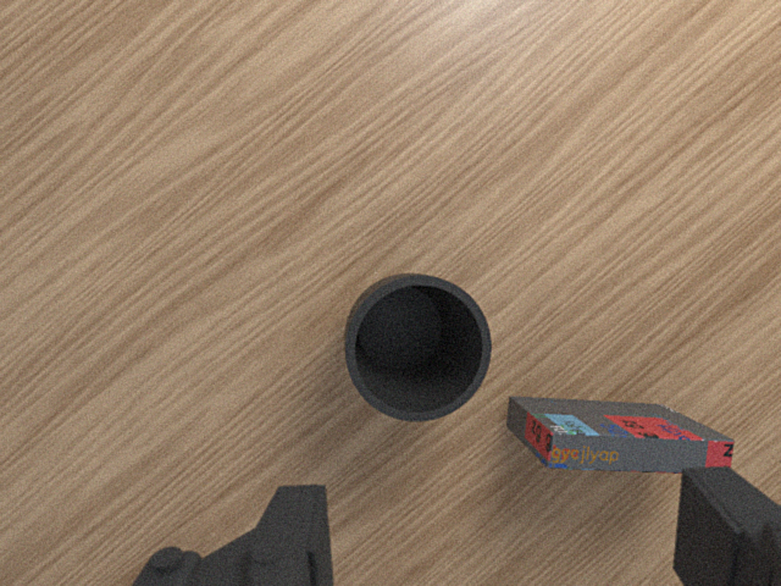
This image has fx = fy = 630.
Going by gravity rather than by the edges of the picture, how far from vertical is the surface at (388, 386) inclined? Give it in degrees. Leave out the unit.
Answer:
5
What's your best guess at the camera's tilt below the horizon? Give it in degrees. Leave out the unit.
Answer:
82
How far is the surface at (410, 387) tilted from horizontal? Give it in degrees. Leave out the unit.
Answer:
84
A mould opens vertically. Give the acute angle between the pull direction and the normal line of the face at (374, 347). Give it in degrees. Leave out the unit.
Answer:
1
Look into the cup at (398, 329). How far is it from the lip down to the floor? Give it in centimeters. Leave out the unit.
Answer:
7.0
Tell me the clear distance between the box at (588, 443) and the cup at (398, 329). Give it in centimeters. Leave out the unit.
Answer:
4.4
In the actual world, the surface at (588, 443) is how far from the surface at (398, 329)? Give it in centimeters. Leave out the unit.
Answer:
12.0
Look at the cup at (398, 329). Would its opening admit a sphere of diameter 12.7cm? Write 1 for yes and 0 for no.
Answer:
0
